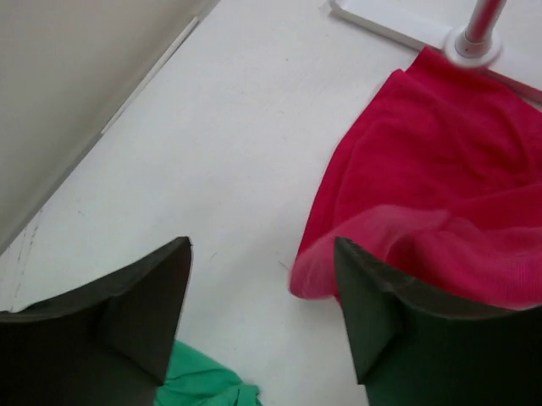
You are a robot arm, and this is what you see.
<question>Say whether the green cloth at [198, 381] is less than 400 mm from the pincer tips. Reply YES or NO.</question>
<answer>YES</answer>
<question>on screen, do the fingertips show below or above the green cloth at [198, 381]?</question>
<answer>above</answer>
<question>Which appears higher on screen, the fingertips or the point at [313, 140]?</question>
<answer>the point at [313, 140]</answer>
